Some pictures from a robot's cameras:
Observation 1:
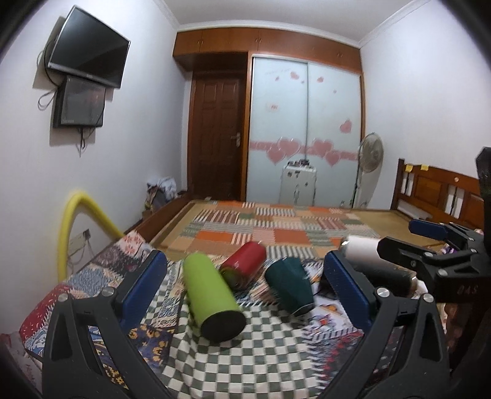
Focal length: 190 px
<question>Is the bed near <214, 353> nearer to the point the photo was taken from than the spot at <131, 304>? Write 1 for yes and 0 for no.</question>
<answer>0</answer>
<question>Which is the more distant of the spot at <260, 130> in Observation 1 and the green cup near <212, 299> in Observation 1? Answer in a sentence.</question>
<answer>The farther one is the spot at <260, 130> in Observation 1.</answer>
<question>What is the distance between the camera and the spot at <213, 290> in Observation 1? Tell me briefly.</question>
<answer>Maybe 0.234 metres.</answer>
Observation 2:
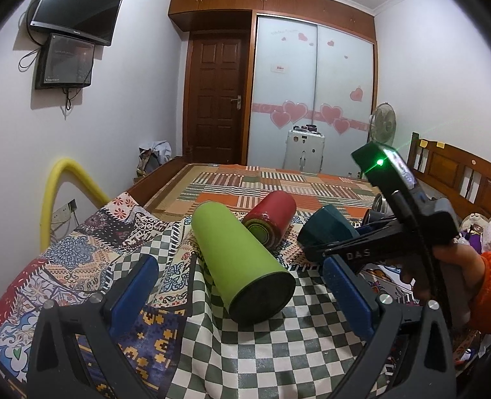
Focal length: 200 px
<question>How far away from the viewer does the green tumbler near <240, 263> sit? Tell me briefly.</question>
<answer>Close to 0.159 metres.</answer>
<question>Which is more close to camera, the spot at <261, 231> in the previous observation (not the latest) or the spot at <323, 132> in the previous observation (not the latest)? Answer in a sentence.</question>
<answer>The spot at <261, 231> in the previous observation (not the latest) is nearer.</answer>
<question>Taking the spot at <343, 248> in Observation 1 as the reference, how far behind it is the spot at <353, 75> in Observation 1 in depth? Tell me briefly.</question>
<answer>Roughly 1.467 metres.</answer>
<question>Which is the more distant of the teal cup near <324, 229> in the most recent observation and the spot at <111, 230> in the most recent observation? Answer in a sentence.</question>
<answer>The spot at <111, 230> in the most recent observation is further.</answer>
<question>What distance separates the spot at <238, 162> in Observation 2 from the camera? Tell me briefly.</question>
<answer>Close to 2.762 metres.</answer>
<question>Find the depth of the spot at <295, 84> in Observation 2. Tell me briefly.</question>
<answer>Depth: 1.838 metres.</answer>
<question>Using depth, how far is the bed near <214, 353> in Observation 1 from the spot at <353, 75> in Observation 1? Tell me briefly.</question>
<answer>2.839 metres or so.</answer>
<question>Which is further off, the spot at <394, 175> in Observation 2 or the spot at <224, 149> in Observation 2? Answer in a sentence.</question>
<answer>I think the spot at <224, 149> in Observation 2.</answer>
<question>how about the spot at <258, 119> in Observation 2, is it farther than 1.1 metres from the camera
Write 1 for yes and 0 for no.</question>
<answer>1</answer>
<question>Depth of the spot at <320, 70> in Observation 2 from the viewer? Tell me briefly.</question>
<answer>1.740 metres from the camera.</answer>
